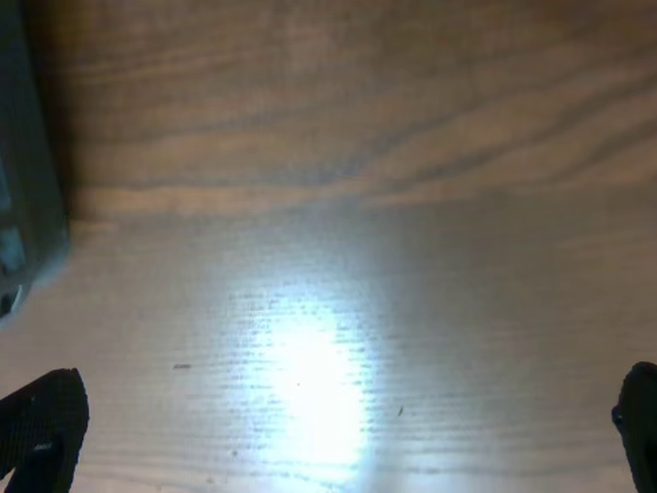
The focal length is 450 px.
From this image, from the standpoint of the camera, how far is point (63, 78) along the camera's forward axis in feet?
0.801

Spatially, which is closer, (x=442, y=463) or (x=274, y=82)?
(x=274, y=82)

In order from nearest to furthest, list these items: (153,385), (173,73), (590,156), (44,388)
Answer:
(44,388), (590,156), (173,73), (153,385)

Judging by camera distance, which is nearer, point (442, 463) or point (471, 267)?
point (471, 267)

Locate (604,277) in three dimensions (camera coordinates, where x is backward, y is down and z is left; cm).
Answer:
(-21.6, 1.6, -14.0)

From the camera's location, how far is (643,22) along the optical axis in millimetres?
186

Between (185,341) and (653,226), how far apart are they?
0.261 meters

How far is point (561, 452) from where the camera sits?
0.798ft

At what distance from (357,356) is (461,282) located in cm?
7.2

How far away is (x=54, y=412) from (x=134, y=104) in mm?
194

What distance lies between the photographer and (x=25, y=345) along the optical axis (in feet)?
0.965

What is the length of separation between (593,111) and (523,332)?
115 millimetres

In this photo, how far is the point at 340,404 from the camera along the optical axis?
0.262 metres

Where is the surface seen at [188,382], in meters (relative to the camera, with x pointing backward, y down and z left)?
(-0.278, 0.084, 0.086)

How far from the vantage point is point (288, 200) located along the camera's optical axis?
0.779ft

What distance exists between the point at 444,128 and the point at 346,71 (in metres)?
0.055

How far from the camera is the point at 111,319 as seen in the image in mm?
277

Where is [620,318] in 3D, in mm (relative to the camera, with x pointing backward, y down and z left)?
(-219, 37, -151)

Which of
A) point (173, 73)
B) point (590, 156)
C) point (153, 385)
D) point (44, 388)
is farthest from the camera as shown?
point (153, 385)

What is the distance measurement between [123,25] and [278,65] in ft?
0.273

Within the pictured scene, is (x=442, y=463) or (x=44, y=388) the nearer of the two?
(x=44, y=388)

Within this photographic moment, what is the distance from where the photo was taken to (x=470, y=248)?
0.226 meters

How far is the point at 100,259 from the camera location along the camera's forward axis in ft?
0.878
